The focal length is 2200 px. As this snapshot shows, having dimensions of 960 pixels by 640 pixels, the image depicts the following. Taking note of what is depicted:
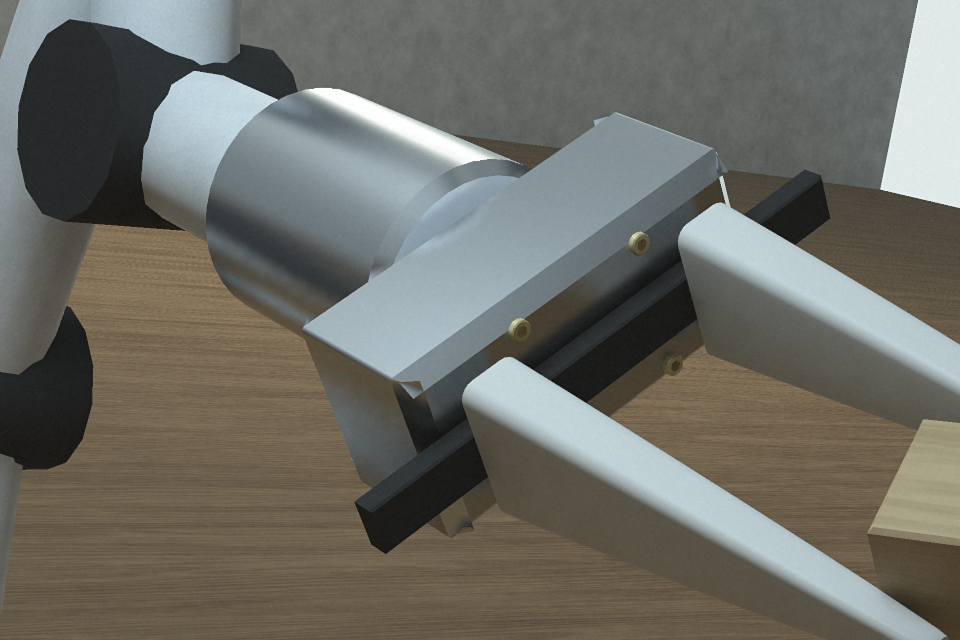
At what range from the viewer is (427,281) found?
1.515 feet

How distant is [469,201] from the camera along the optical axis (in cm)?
48.4

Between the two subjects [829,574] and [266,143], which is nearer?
[829,574]

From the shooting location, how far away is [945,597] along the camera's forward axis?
14.66 inches

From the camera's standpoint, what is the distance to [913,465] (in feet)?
1.249

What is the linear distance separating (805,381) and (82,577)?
722 mm

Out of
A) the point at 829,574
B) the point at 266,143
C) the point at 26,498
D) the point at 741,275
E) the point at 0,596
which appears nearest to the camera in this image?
the point at 829,574

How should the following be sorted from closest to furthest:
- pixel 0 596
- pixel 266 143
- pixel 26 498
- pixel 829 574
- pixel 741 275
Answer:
pixel 829 574, pixel 741 275, pixel 266 143, pixel 0 596, pixel 26 498

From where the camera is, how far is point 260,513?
1305mm

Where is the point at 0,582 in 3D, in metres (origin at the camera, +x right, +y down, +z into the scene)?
(-0.148, 0.081, 0.680)

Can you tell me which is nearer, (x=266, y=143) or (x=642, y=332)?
(x=642, y=332)

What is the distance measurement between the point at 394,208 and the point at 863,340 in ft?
0.362

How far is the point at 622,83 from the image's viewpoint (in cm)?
555.1

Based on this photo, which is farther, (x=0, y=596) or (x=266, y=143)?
(x=0, y=596)

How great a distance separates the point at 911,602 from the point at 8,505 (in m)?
0.369

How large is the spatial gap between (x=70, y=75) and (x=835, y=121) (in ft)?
18.279

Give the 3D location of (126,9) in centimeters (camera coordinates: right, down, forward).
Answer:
(-9.3, -8.2, 57.9)

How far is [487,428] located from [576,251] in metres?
0.046

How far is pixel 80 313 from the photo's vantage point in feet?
6.179

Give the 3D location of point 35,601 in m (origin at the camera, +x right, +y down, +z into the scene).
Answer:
(-0.214, 0.136, 1.059)

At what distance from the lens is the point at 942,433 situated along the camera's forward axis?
38.5 centimetres

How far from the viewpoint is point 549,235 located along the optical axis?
1.520 ft

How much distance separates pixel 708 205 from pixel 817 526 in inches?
43.35
